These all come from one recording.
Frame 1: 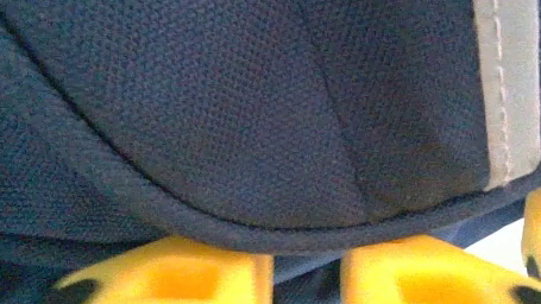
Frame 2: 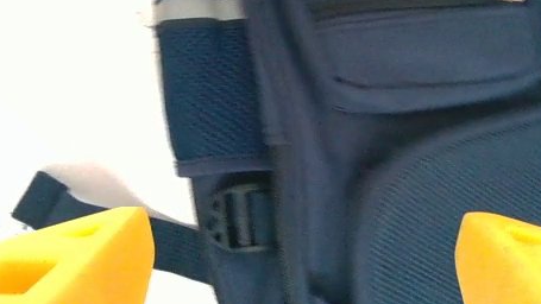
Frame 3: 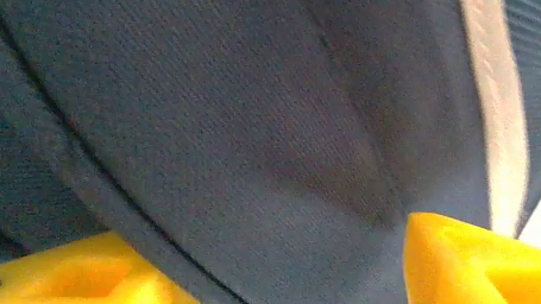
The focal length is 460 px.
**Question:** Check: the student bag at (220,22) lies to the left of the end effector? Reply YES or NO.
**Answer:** YES

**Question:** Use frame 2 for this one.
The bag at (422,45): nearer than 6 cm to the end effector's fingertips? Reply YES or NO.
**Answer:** NO

